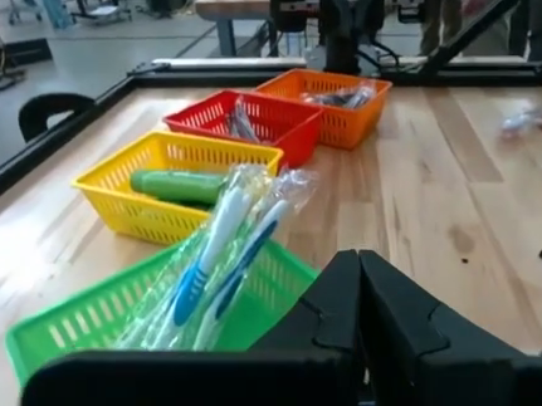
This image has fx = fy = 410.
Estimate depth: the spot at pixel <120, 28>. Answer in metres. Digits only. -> 5.520
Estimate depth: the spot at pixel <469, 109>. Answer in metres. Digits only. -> 0.588
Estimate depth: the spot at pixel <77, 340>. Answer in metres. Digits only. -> 0.250
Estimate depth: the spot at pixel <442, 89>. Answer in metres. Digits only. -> 0.663
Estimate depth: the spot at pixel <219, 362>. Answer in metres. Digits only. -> 0.035
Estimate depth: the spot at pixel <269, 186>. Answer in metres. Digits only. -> 0.285
